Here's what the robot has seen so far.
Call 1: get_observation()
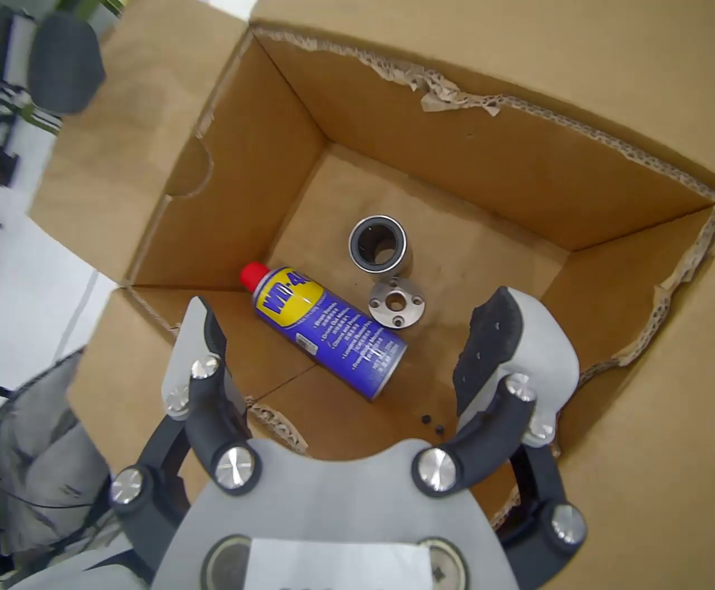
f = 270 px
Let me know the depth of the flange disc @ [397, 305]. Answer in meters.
Estimated at 0.27m.
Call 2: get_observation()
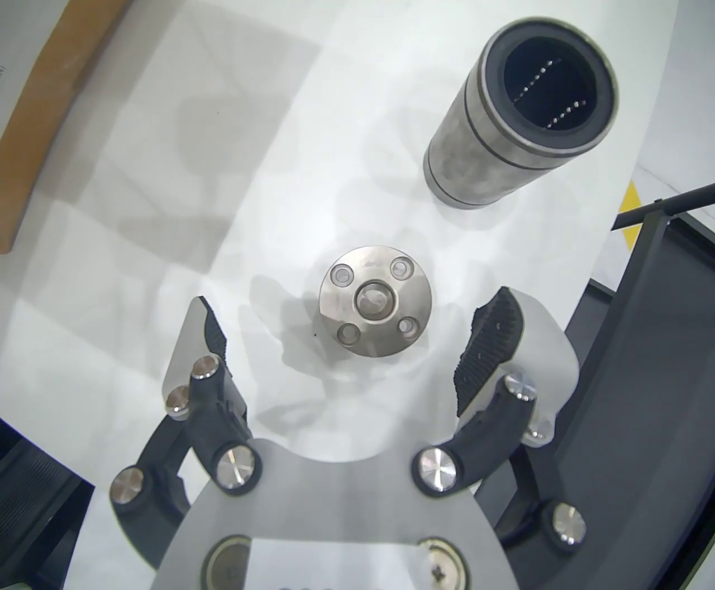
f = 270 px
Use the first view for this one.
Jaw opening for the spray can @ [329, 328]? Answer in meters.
It's about 0.06m across.
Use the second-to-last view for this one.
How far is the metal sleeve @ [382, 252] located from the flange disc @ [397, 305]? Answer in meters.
Estimated: 0.06m.
